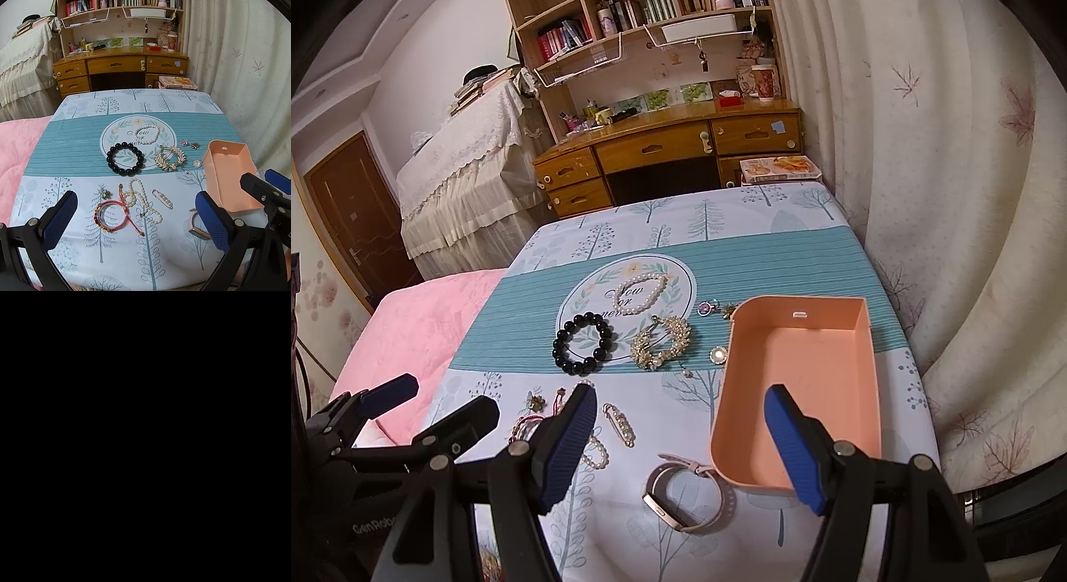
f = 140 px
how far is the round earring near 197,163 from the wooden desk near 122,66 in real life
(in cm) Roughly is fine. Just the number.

103

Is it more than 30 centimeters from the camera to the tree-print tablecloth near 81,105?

yes

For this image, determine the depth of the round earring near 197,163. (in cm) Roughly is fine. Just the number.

32

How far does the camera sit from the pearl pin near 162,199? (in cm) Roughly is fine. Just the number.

26

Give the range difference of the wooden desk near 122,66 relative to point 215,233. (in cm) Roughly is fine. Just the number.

94

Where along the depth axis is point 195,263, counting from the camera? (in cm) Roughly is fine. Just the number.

17

